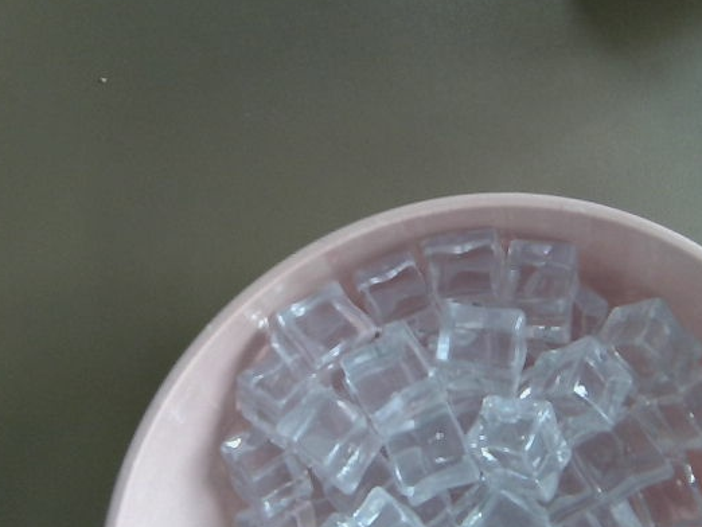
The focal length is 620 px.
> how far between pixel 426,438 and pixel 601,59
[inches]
6.7 inches
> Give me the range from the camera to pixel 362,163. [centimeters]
25.2 centimeters
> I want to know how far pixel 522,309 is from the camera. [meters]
0.188 meters
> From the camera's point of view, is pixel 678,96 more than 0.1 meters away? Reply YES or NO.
YES
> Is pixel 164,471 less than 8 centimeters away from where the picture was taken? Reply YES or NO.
NO
